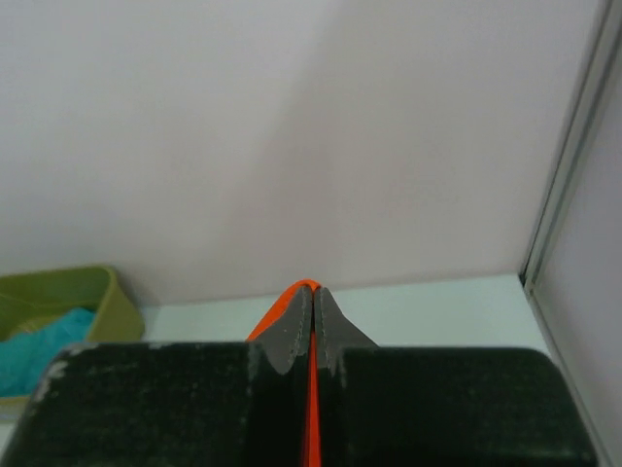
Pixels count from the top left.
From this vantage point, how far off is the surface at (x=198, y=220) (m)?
around 0.631m
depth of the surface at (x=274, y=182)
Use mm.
around 573mm
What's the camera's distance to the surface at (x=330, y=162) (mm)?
around 546mm
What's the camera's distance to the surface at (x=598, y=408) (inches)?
around 21.6in
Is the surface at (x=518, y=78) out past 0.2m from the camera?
yes
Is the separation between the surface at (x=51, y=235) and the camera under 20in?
no
